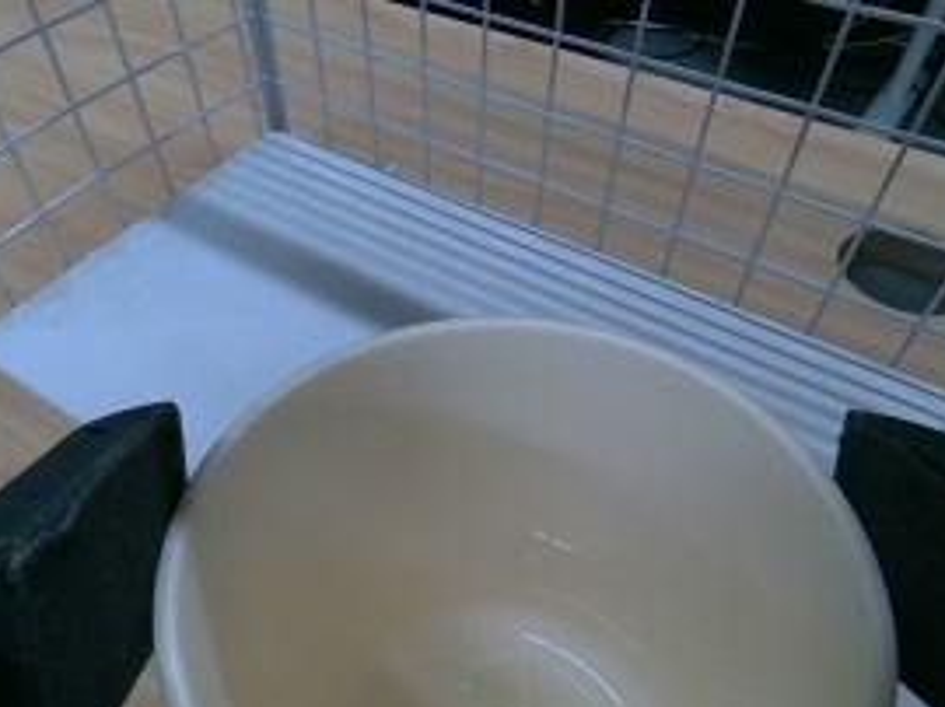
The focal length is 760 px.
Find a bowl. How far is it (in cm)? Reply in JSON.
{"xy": [523, 621], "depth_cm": 12.6}
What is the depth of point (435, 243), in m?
0.275
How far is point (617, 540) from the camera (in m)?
0.114
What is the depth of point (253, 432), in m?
0.094
